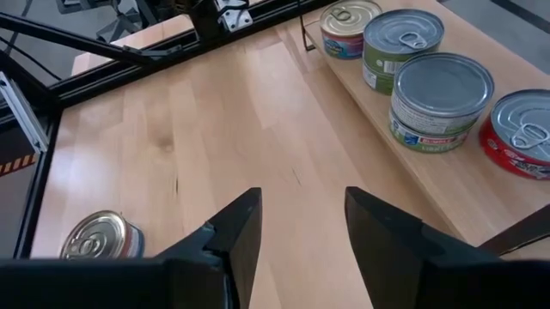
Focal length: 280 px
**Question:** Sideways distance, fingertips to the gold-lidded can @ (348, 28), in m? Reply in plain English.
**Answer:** To be in line with the gold-lidded can @ (348, 28), the fingertips should slide 0.091 meters right.

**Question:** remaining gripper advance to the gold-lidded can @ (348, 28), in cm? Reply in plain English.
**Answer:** The approach-axis offset between the TCP and the gold-lidded can @ (348, 28) is 31.7 centimeters.

